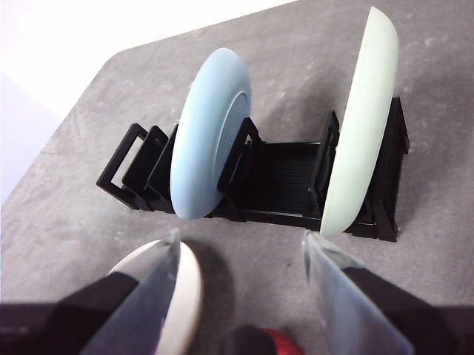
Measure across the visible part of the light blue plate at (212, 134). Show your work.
Real span ≈ 18.1 cm
Opposite edges: (182, 217), (235, 53)
Apparent span = sqrt((235 - 182)^2 + (217 - 53)^2) = 172 px
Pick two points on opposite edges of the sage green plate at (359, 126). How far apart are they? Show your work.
Real span ≈ 16.2 cm
Opposite edges: (337, 233), (389, 19)
Apparent span = sqrt((389 - 337)^2 + (233 - 19)^2) = 220 px
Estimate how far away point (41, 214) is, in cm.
68.1
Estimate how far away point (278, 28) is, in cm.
64.9
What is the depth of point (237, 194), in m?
0.415
